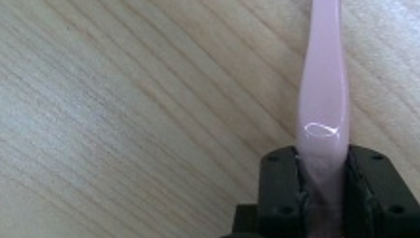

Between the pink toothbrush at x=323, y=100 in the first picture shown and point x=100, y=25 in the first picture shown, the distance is 68 mm.
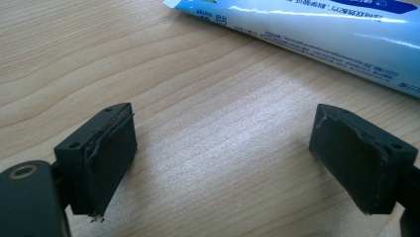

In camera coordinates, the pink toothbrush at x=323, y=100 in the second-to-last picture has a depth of 88 mm.
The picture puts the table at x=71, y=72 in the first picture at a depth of 128 mm.
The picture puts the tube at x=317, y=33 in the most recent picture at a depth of 107 mm.
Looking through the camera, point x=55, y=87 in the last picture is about 115 mm away.
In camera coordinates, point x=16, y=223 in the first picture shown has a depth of 140 mm.
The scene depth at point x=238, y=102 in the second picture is 114 mm.
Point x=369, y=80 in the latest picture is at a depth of 122 mm.
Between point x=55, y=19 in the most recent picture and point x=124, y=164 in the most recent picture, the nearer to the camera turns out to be point x=124, y=164 in the most recent picture.
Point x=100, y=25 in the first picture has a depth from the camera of 124 mm.
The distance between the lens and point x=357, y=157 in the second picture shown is 66 mm.
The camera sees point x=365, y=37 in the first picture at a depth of 107 mm.
